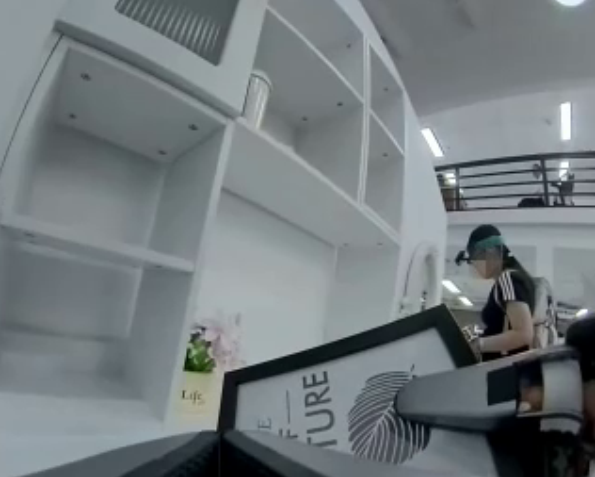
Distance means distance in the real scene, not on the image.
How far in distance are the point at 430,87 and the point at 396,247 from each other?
174.64 inches

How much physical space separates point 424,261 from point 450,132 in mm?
3701

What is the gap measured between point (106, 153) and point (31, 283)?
297 millimetres

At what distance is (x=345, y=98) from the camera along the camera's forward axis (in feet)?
2.632

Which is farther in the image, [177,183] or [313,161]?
[313,161]

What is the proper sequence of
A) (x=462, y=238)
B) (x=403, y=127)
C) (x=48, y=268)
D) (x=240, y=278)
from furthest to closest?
(x=462, y=238), (x=403, y=127), (x=240, y=278), (x=48, y=268)

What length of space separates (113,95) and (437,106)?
4854 millimetres

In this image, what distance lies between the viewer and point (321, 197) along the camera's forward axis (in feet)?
2.282

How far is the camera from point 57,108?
0.362 m

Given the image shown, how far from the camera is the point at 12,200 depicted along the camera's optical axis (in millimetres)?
225

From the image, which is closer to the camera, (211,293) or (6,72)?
(6,72)

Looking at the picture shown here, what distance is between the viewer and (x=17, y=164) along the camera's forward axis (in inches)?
8.52

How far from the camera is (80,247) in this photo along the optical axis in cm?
29.3

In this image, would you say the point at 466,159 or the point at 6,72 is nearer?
the point at 6,72

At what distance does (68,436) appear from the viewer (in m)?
0.205

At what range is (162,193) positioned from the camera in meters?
0.546

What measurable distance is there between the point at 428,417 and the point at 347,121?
812 millimetres

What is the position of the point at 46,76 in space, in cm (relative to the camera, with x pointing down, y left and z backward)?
(-21.3, 27.4, -23.9)

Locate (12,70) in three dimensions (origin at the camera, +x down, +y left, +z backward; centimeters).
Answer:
(-28.0, 38.6, -26.6)

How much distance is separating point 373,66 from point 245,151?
0.744 m

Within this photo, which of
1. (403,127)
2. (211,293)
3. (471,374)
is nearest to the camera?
(471,374)

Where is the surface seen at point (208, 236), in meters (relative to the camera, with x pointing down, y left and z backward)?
(-0.005, 0.126, -0.394)

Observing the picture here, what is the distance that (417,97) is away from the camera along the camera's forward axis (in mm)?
4394
